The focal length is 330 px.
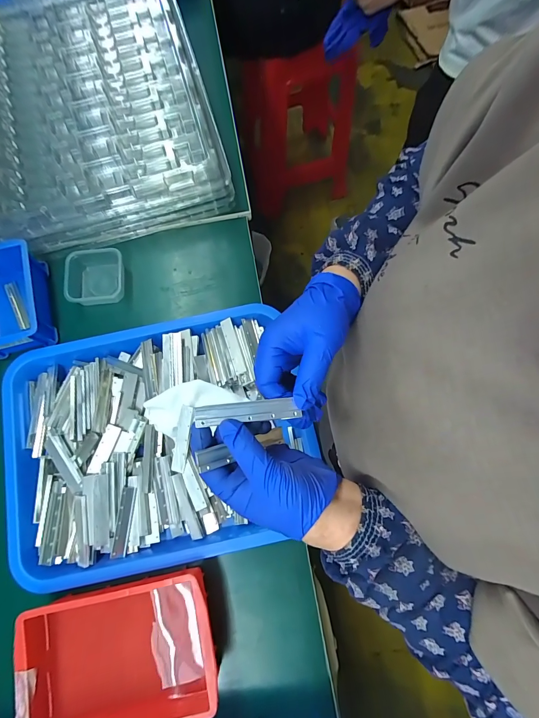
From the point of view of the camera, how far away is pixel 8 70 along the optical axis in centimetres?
57.6

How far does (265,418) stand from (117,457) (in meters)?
0.25

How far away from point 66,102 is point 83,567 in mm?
676

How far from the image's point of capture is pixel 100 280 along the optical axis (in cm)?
52.0

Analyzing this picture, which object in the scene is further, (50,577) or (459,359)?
(50,577)

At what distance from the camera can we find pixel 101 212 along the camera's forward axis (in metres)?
0.49

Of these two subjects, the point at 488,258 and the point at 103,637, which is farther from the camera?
the point at 103,637

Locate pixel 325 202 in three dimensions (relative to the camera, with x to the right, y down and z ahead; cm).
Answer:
(23.9, -64.5, 150.1)

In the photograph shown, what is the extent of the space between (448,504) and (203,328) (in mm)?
356

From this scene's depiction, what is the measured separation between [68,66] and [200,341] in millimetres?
493

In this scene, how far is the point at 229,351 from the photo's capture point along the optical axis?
44.3 cm

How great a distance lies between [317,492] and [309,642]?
277 millimetres

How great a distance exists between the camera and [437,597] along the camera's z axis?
22.2 cm

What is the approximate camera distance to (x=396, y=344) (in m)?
0.24

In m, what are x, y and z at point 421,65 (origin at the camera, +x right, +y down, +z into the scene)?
(0.725, -1.378, 1.771)

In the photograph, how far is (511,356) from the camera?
7.38 inches

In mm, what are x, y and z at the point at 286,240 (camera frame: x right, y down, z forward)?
(69, -473, 1456)

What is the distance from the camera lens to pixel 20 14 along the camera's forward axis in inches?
24.21

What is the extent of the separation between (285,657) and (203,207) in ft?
2.03

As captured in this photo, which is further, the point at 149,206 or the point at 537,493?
the point at 149,206

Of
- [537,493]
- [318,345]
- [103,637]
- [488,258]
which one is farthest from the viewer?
[103,637]

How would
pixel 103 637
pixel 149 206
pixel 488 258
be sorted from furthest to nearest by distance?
pixel 149 206 → pixel 103 637 → pixel 488 258

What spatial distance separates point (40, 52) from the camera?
589mm
